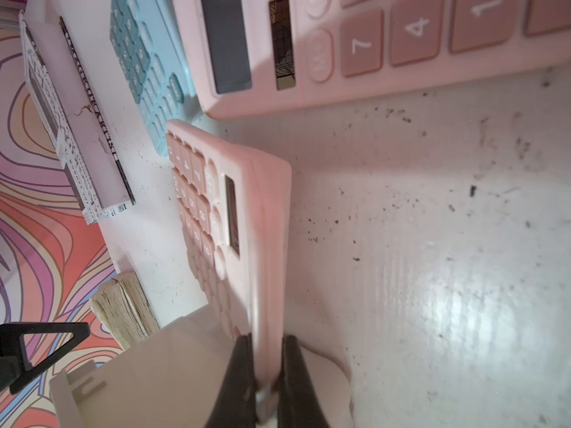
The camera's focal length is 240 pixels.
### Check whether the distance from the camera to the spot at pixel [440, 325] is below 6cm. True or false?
false

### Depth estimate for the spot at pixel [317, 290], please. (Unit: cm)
17.3

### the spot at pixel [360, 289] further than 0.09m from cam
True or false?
true

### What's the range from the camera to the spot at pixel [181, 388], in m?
0.160

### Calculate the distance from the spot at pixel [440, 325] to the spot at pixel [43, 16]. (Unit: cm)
61.0

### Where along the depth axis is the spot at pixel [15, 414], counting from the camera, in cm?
50.9

